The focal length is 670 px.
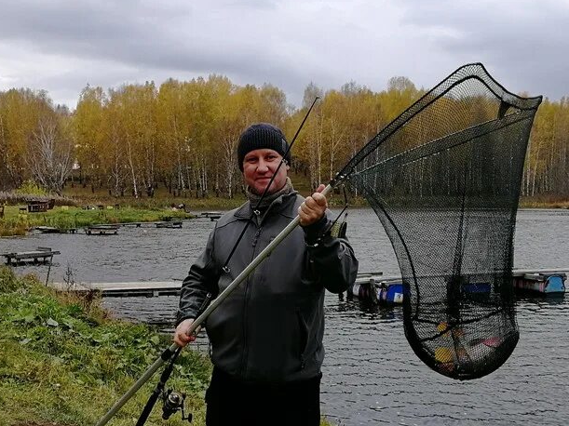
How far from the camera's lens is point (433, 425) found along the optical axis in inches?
410

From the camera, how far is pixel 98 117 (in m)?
75.5

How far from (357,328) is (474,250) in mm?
14552

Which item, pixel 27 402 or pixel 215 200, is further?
pixel 215 200

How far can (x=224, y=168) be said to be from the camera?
7399 cm

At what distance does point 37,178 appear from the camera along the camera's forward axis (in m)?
77.1

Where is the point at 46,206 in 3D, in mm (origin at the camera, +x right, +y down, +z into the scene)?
(-19560, -568, 54434)

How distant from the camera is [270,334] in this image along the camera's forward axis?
2.90 metres

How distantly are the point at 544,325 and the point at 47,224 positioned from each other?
34583 millimetres

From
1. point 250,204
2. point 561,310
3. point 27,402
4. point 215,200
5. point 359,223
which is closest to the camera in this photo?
point 250,204

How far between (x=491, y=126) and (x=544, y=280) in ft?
72.5

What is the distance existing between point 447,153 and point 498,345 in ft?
3.50

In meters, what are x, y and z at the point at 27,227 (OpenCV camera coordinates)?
(-16.38, 0.92, 42.23)

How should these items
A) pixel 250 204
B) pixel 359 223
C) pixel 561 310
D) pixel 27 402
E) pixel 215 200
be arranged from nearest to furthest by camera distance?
1. pixel 250 204
2. pixel 27 402
3. pixel 561 310
4. pixel 359 223
5. pixel 215 200

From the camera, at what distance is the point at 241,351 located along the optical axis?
294 cm

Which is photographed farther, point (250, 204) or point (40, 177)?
point (40, 177)

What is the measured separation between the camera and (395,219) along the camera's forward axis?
137 inches

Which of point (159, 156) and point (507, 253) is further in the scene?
point (159, 156)

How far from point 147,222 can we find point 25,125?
35731 millimetres

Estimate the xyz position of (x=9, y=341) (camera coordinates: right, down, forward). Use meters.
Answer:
(-3.30, 1.55, 7.92)

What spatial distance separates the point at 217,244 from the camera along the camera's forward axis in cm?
330

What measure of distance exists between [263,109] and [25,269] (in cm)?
5623

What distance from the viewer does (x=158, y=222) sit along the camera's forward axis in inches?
1955
